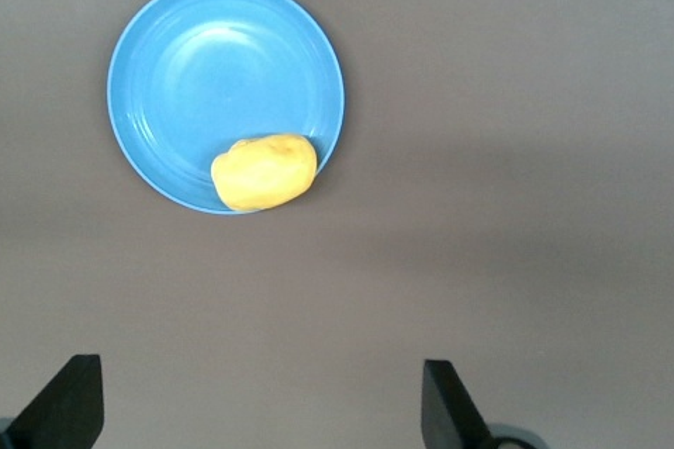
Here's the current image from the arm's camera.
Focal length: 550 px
| vertical fingertip jog to the plate located at column 223, row 62 in wrist frame | up: 117 millimetres |
| lateral correction for the plate located at column 223, row 62 | left: 56 millimetres |
| fingertip centering move for the potato located at column 266, row 172 | left: 16 millimetres, up: 26 millimetres |
| the potato located at column 266, row 172 forward distance from tips along the gripper's axis | 286 millimetres |
| remaining end effector advance to the plate located at column 223, row 62 | 325 millimetres |
